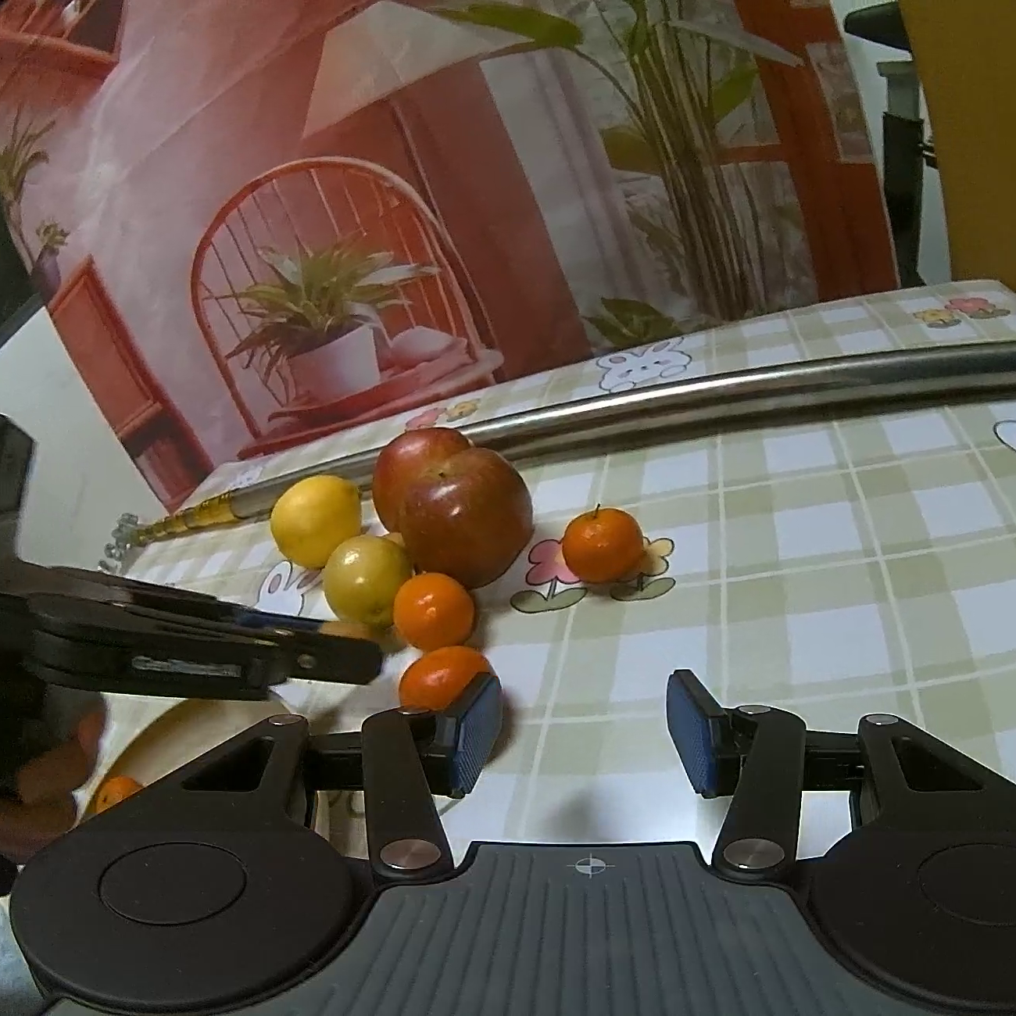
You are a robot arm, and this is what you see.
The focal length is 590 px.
1. How wide do my fingers need to spread to hold the tangerine at (603, 541)? Round it. Answer in a sentence.
The width across the tangerine at (603, 541) works out to 4 cm.
2. Determine whether the yellow-green fruit at (365, 573) or the lemon at (317, 513) is closer to the camera. Answer in a sentence.
Of the yellow-green fruit at (365, 573) and the lemon at (317, 513), the one in front from the camera's view is the yellow-green fruit.
3. What is the distance between the camera and the tangerine at (603, 541)? Round it. Answer in a sentence.
From where the picture was taken, the tangerine at (603, 541) is about 24 cm away.
4. Judging from the image, how far is the yellow-green fruit at (365, 573) from the lemon at (317, 513)? Round it. Answer in a sentence.
The real-world distance between the yellow-green fruit at (365, 573) and the lemon at (317, 513) is approximately 10 cm.
